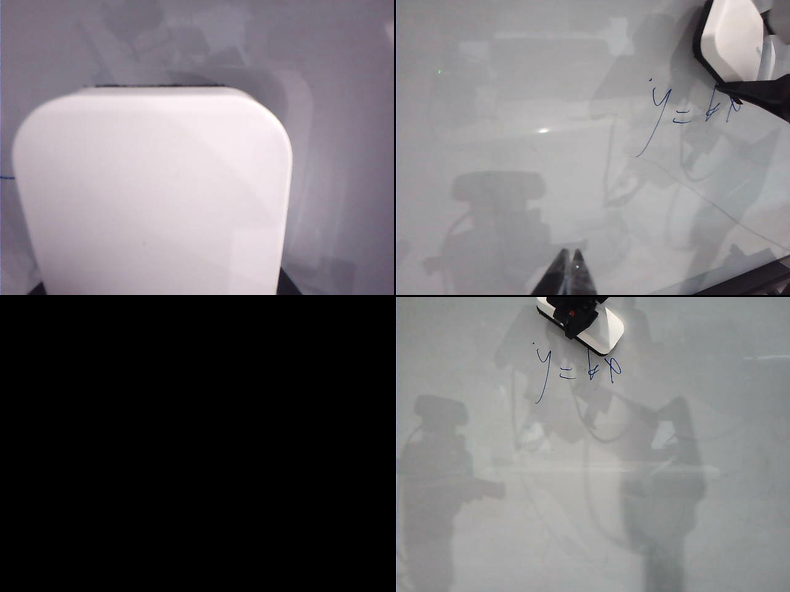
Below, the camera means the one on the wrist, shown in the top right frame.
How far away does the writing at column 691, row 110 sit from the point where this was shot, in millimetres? Depth: 289 mm.
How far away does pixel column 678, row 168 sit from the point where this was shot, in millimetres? Depth: 323 mm.
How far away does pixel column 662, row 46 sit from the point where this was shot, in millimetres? Depth: 241 mm.
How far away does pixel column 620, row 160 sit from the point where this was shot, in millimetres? Depth: 284 mm.
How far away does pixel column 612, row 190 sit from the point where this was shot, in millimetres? Depth: 299 mm.
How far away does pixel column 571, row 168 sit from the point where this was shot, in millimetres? Depth: 267 mm.
